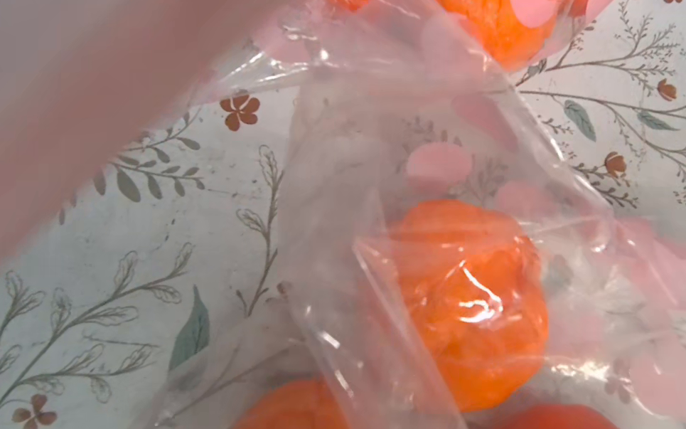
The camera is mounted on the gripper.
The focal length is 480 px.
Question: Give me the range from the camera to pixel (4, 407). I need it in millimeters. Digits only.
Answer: 193

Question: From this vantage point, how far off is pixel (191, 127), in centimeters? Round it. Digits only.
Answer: 22

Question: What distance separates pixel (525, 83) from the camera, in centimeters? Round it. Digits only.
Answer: 22

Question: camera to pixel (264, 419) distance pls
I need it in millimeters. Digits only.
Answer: 152

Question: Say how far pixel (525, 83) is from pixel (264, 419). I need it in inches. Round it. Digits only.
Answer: 7

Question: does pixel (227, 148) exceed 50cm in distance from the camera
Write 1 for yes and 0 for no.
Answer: 0

